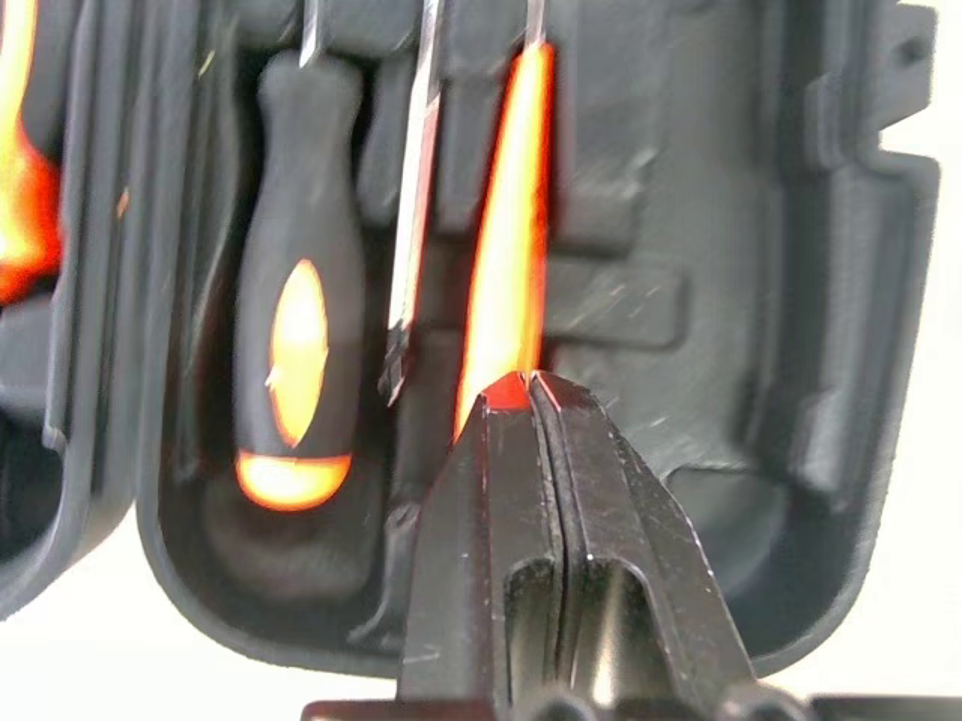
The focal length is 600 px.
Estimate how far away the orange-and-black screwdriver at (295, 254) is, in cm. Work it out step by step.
Physical size ≈ 2.1 cm
Endpoints: (243, 252), (360, 258)
Apparent size = √((360 − 243)² + (258 − 252)²) = 117 px
Depth = focal length × physical size ÷ apparent size = 600 × 2.1 ÷ 117 = 10.8 cm
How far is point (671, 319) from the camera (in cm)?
12.9
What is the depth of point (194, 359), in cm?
10.5
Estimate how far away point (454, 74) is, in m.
0.108
